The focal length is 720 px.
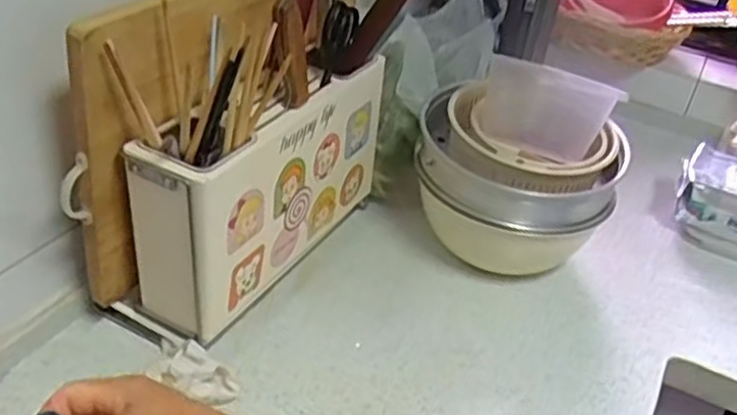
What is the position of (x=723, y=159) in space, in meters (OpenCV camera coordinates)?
(0.520, -0.070, 1.058)

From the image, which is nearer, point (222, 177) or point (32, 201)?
point (222, 177)

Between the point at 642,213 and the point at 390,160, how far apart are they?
395 mm

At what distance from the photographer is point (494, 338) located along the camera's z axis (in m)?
0.83

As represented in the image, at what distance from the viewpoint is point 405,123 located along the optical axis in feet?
3.31

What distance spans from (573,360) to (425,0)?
82.8 cm

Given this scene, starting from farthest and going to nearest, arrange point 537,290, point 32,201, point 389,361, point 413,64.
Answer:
point 413,64
point 537,290
point 389,361
point 32,201

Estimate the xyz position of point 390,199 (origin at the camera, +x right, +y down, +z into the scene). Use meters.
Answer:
(0.031, -0.011, 1.026)

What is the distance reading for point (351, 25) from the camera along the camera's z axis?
799 millimetres

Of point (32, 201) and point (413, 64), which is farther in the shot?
point (413, 64)

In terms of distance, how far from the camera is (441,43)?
1094 millimetres

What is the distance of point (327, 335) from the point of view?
32.45 inches

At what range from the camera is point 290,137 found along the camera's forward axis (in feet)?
2.42

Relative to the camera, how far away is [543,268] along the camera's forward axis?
35.99 inches

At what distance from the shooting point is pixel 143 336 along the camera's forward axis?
779 mm

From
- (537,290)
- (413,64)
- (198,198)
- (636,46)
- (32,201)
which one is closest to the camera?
(198,198)

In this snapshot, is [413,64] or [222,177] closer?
[222,177]

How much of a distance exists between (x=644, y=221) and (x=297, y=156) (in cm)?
58.4

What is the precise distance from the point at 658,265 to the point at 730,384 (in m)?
0.21

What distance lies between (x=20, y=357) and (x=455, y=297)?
0.49m

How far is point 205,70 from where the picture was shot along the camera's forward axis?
0.71 meters

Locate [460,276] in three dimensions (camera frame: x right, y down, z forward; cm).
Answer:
(11.9, 8.9, 93.0)

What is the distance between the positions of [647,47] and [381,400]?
2.674ft
